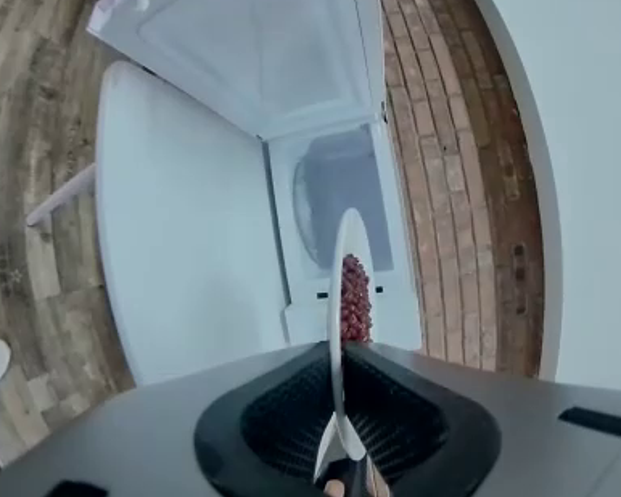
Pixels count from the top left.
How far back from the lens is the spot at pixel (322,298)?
18.3in.
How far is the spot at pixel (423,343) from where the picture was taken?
28.1in.
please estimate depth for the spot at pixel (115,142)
7.3in.
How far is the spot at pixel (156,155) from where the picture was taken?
9.2in.
